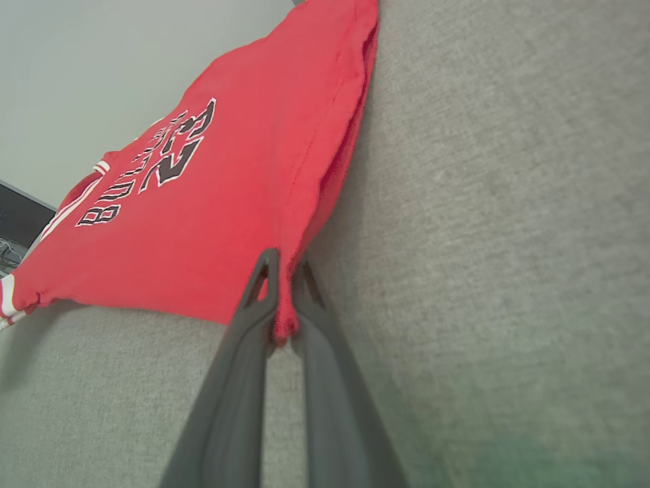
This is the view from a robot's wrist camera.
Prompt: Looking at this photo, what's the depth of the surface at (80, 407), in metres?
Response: 0.177 m

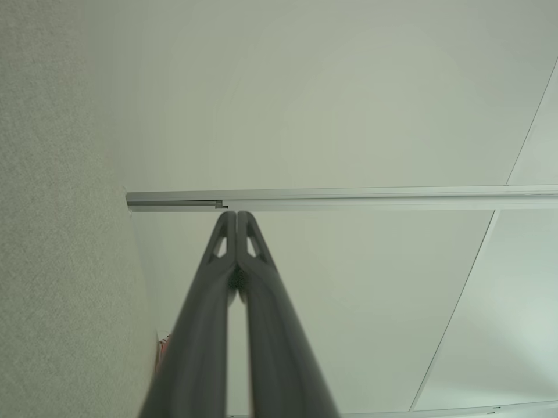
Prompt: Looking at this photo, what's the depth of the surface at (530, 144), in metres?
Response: 0.759 m

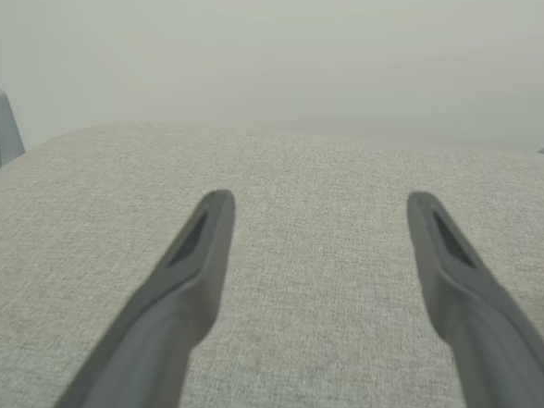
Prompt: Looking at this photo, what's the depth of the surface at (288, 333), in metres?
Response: 0.225 m

